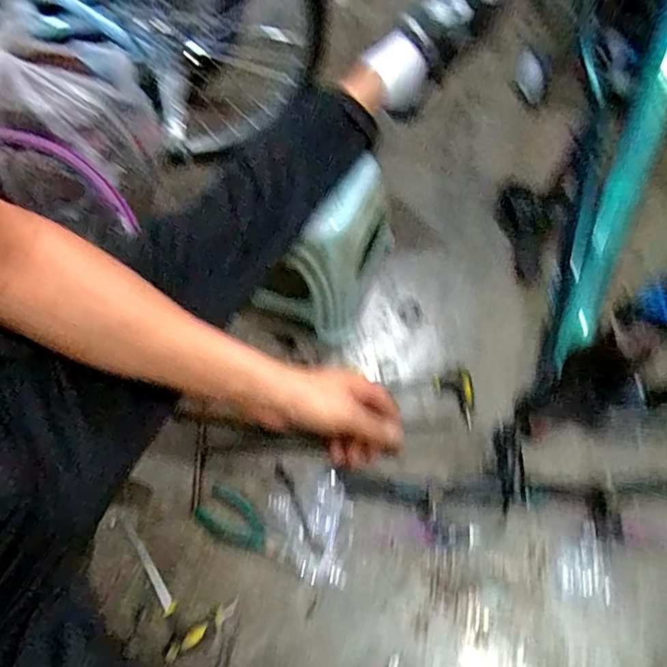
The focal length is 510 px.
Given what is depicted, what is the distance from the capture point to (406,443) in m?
0.805

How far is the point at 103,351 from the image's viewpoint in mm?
414

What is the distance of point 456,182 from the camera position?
1.100 m

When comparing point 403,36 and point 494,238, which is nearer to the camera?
point 403,36

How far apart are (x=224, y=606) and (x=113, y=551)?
174mm

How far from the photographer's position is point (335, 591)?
2.296 feet

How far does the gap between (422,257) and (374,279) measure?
4.42 inches

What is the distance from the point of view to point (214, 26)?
40.75 inches

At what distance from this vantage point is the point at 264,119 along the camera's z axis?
102.6 cm

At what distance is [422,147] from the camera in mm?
1083

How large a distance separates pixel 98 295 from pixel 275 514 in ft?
1.503

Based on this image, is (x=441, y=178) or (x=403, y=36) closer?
(x=403, y=36)

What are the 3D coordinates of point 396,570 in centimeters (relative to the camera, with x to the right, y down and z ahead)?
(8.9, 33.4, 72.0)

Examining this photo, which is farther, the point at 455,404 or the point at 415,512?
the point at 455,404

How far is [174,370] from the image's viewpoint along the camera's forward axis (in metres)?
0.437

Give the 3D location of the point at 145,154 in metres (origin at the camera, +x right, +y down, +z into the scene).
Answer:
(-0.305, -0.290, 0.829)

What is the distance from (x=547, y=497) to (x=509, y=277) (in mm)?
402

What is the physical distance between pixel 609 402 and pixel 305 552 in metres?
0.444

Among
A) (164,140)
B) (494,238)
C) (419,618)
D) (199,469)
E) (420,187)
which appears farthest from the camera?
(420,187)

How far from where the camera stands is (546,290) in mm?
909

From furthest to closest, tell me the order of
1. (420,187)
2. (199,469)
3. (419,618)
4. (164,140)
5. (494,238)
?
(420,187) > (494,238) > (164,140) > (199,469) > (419,618)

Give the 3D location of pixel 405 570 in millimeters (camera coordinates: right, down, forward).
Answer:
(101, 332, 717)

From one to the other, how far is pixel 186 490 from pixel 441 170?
81.0 cm
